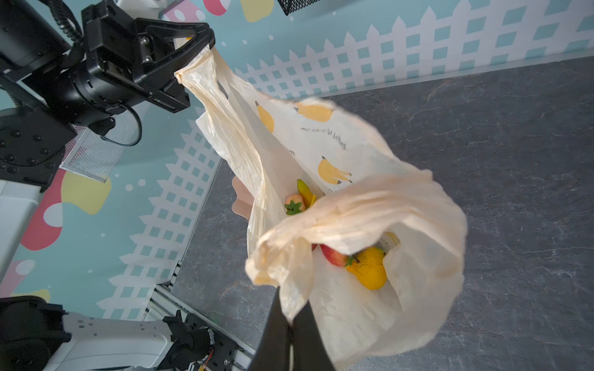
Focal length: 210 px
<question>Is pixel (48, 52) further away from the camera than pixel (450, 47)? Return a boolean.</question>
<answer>false</answer>
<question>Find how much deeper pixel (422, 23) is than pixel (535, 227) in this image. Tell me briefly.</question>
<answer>That's about 128 millimeters.</answer>
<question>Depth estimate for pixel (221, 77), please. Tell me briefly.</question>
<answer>I'd estimate 223 millimeters.</answer>
